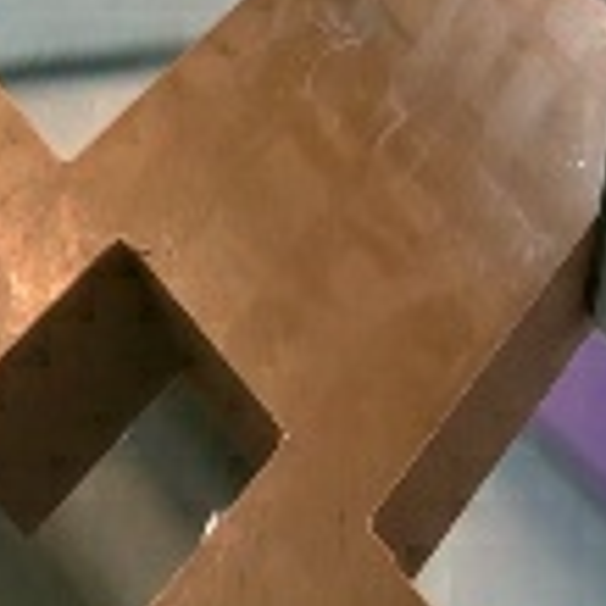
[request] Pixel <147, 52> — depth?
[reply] Approximately 49.0 centimeters.
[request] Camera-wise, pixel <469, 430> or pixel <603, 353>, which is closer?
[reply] pixel <469, 430>
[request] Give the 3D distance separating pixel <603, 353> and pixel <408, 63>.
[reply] approx 21.6 centimeters
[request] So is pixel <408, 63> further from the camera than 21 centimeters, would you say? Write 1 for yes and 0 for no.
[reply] 0
